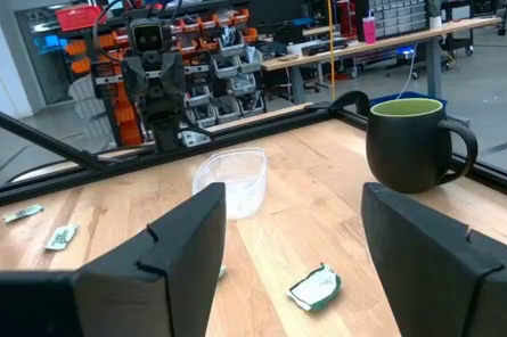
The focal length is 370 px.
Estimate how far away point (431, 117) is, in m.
0.420
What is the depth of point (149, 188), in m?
0.630
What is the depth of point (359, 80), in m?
4.392
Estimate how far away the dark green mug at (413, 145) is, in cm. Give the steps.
True size ≈ 12.2 cm
Edge pixels: (367, 145), (477, 145)
Size in the image = 477 − 367 = 110 px
Distance = focal length × true size ÷ size in the image = 370 × 12.2 ÷ 110 = 41.0 cm
